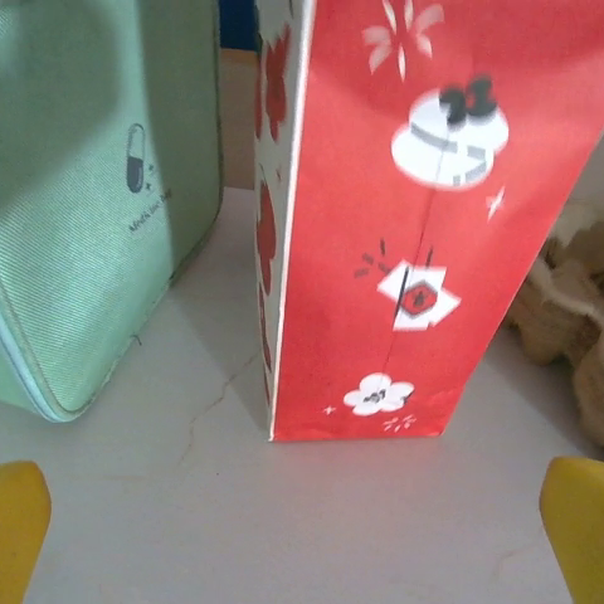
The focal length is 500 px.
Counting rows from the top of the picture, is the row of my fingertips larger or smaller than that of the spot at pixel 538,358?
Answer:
larger
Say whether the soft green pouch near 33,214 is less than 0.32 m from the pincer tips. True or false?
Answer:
true
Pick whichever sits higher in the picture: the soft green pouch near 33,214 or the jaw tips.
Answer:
the soft green pouch near 33,214
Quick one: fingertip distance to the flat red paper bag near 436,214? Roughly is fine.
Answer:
0.13 m
